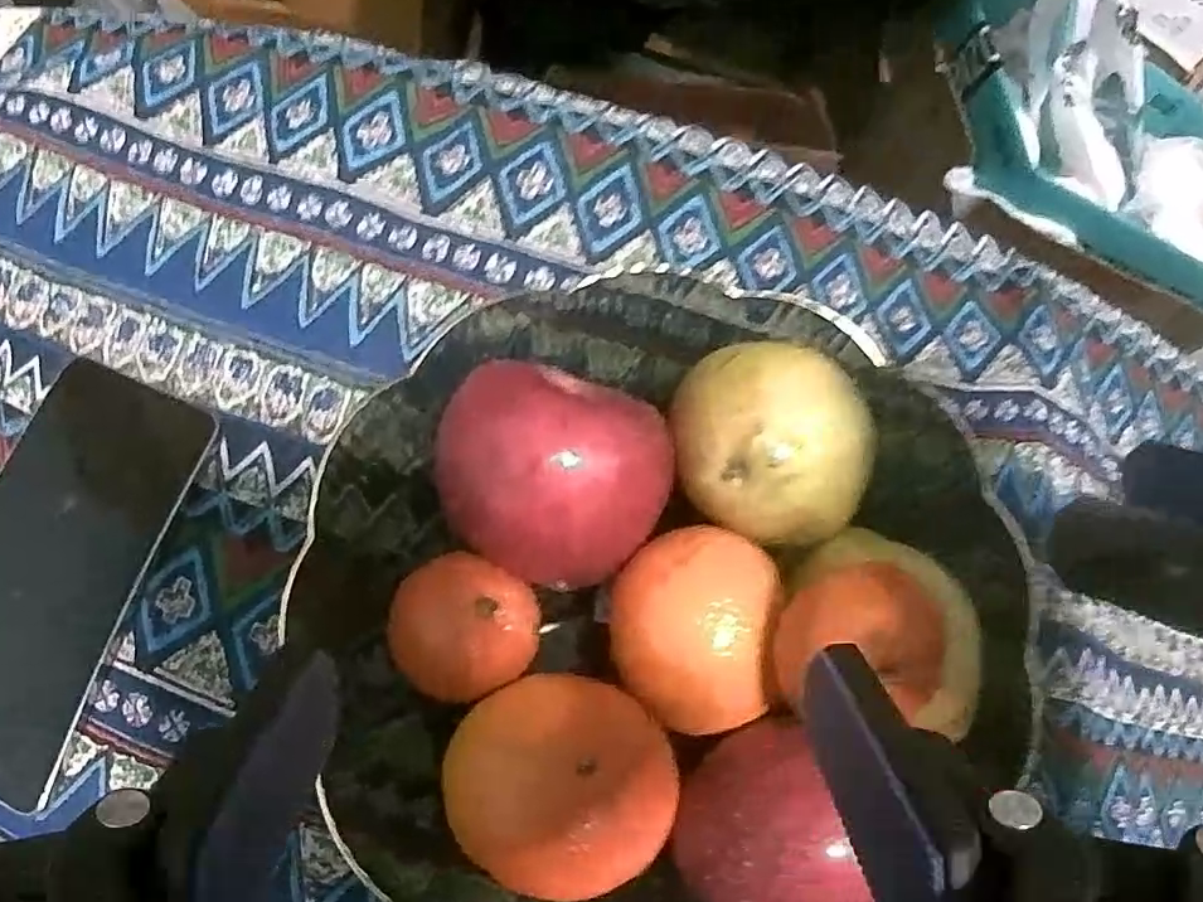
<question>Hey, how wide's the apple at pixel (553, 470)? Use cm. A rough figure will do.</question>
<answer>7 centimetres</answer>
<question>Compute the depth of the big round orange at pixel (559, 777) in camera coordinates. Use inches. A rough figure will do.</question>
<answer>7 inches</answer>
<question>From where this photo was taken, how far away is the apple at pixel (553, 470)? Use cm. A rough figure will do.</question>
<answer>21 centimetres</answer>
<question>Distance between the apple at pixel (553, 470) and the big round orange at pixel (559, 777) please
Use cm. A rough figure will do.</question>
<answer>8 centimetres</answer>
